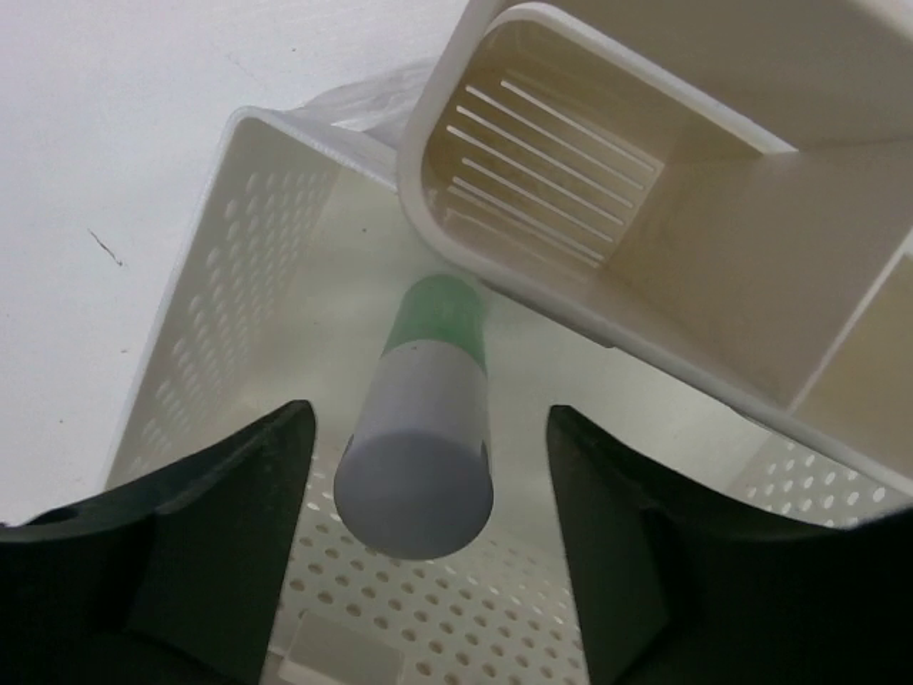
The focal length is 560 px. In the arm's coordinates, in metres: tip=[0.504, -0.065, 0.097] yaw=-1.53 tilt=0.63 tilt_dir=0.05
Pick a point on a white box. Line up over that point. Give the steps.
White box: at (243, 257)
Where the gripper would land: (430, 414)
Gap right in the image ≈ -0.047 m
Gap up in the image ≈ 0.041 m
Image right, in the arm's axes = (cos(yaw), sin(yaw)) = (cos(-1.53), sin(-1.53)) = (0.041, -0.999)
Image up, in the arm's axes = (-sin(yaw), cos(yaw)) = (0.999, 0.041)
Move = gap right * image right + gap up * image up = -0.047 * (0.041, -0.999) + 0.041 * (0.999, 0.041) = (0.039, 0.049) m
Goal = tip + move = (0.504, -0.065) + (0.039, 0.049) = (0.543, -0.016) m
Distance to move = sqrt(0.039^2 + 0.049^2) = 0.063 m
Lined up before the move (within 0.02 m)? 0.063 >= 0.02, so no
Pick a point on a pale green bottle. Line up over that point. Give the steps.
Pale green bottle: at (425, 407)
Where the gripper would land: (430, 414)
Gap right in the image ≈ 0.002 m
Gap up in the image ≈ 0.019 m
Image right, in the arm's axes = (cos(yaw), sin(yaw)) = (cos(-1.53), sin(-1.53)) = (0.041, -0.999)
Image up, in the arm's axes = (-sin(yaw), cos(yaw)) = (0.999, 0.041)
Move = gap right * image right + gap up * image up = 0.002 * (0.041, -0.999) + 0.019 * (0.999, 0.041) = (0.019, -0.001) m
Goal = tip + move = (0.504, -0.065) + (0.019, -0.001) = (0.523, -0.066) m
Distance to move = sqrt(0.019^2 + (-0.001)^2) = 0.019 m
Lined up before the move (within 0.02 m)? 0.019 < 0.02, so yes
